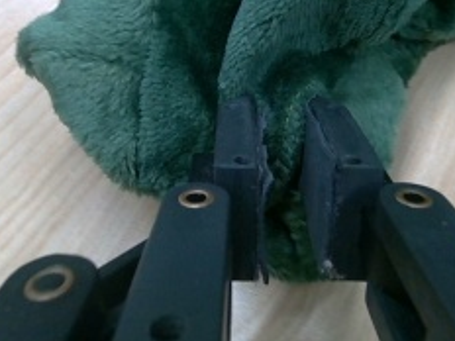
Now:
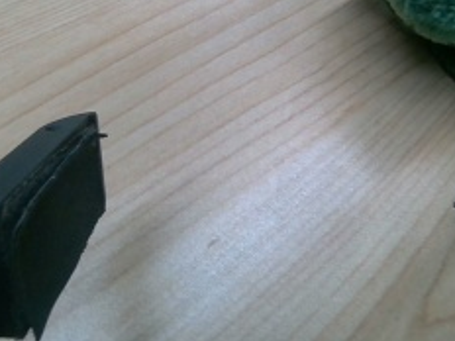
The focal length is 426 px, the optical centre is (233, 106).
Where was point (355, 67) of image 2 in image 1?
[60, 175]
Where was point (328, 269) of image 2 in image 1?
out of view
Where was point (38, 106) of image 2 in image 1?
out of view
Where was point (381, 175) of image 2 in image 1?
hidden
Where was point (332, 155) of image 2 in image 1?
hidden
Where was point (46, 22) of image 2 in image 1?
out of view
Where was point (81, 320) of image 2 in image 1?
out of view
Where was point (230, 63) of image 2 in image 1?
out of view
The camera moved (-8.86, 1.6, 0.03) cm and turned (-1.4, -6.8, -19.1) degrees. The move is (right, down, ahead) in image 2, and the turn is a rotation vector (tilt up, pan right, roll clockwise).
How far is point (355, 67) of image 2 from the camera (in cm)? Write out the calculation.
Same point in image 1: (60, 175)
Lens distortion: small
With the camera's turn undone = (60, 175) rotated by (1.4, 6.8, 19.1) degrees = (105, 112)
Parallax in x = 105 - 355 = -250 px
Pixels from centre = 105 - 233 = -128 px
Depth = (focal length * move right - pixels from centre * move ahead) / parallax = (426 * (-8.86) - (-128) * 0.03) / (-250) = (-3774.36 - (-3.84)) / (-250) = -3770.52 / (-250) = 15.1 cm
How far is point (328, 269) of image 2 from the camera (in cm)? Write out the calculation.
Same point in image 1: out of view, so can't triangulate
Estimated depth ~ 11.3 cm
